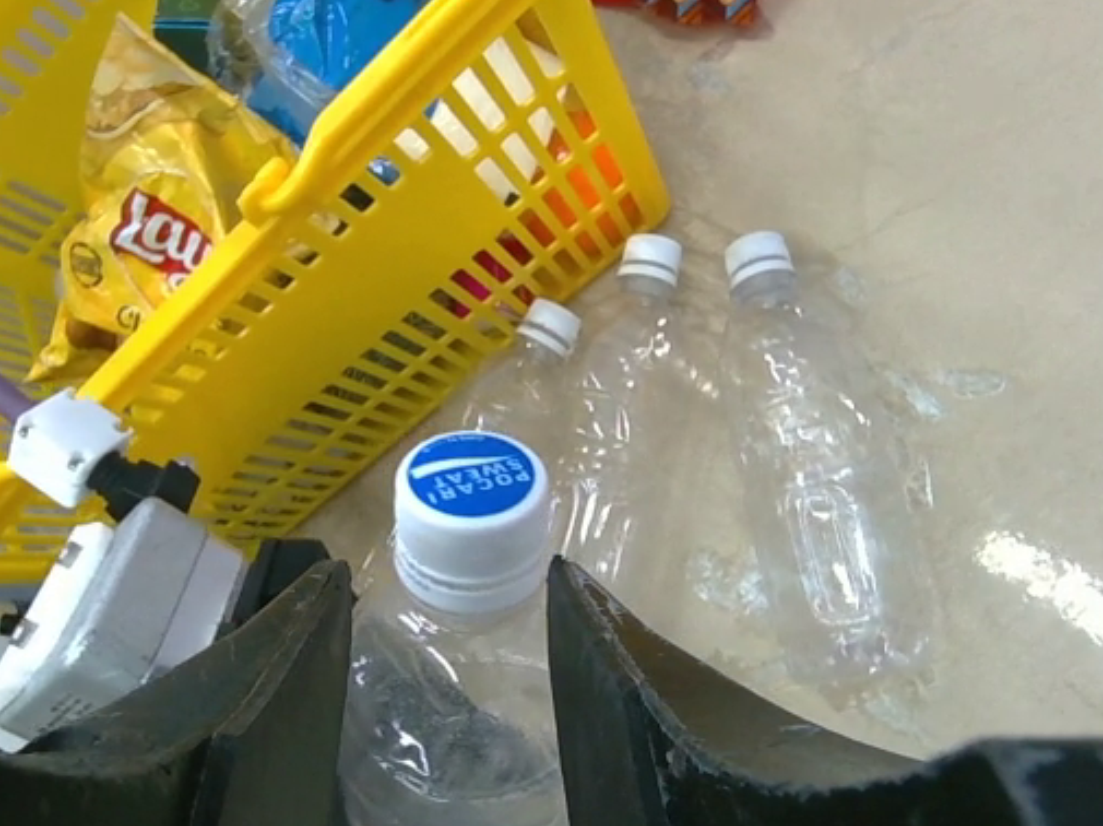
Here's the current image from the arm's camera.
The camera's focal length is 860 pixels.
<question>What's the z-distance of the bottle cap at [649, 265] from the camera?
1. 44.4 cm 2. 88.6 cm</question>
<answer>1</answer>
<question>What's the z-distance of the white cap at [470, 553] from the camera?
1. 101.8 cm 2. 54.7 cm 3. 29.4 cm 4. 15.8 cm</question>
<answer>4</answer>
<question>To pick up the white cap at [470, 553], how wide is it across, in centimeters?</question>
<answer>2.9 cm</answer>
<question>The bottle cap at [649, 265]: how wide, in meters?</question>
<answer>0.029 m</answer>
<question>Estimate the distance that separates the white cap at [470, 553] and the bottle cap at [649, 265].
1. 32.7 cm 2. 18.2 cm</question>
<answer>1</answer>
